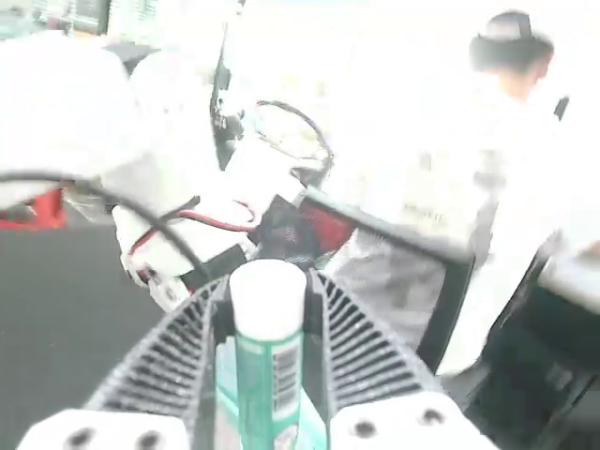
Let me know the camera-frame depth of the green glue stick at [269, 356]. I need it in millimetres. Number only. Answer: 121
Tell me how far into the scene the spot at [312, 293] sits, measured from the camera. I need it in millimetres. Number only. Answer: 116
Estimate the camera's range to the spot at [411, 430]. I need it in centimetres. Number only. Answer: 7.2
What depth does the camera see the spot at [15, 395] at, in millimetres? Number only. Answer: 363
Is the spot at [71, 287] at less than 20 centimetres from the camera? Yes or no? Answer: no
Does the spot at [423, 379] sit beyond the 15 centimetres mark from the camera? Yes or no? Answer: no
